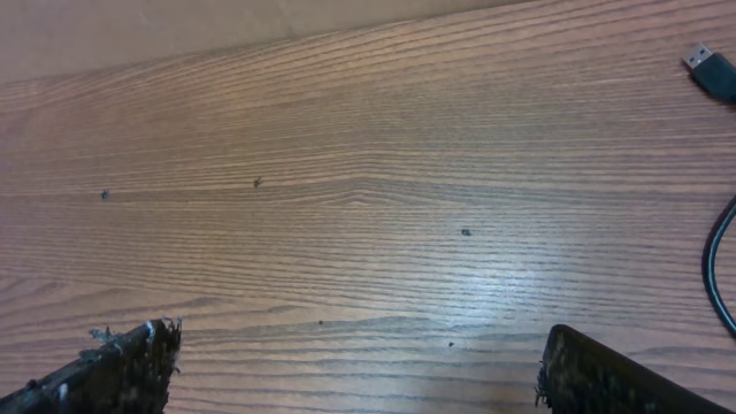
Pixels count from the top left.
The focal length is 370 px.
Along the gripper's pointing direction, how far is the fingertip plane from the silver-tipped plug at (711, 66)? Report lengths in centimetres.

Approximately 18.5 centimetres.

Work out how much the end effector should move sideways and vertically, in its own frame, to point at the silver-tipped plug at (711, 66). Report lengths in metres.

The alignment correction needed for the silver-tipped plug at (711, 66) in the gripper's frame is 0.223 metres right and 0.054 metres up.

